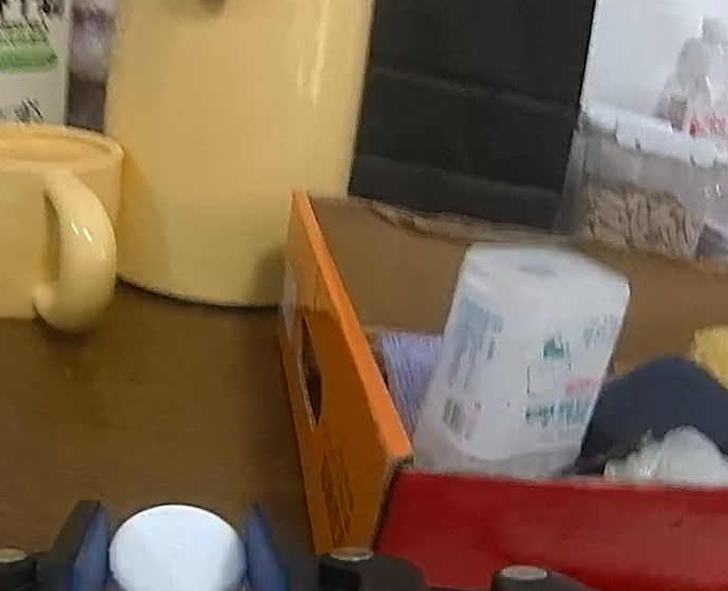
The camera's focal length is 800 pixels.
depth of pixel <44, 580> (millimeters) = 98
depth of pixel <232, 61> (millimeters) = 371
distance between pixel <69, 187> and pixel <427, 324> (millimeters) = 190
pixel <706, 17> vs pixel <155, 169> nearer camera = pixel <155, 169>
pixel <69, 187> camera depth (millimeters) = 325
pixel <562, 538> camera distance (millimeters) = 182
